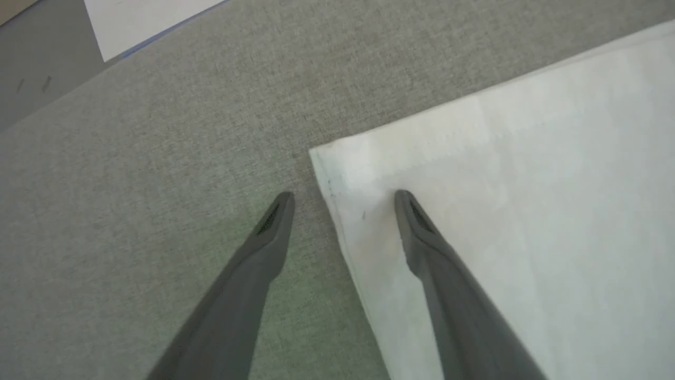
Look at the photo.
Q: From the camera's point of view, how much farther is the point at column 365, row 56 than the point at column 237, row 300?
(1) 46mm
(2) 30mm
A: 1
Q: Tell me how far into the scene the point at column 605, row 46 sits, measured from the camera.
(1) 101mm
(2) 214mm
A: 1
Q: In this picture, how far from the camera is the point at column 140, row 72?
(1) 122mm
(2) 181mm
(3) 82mm
(4) 55mm
A: 1
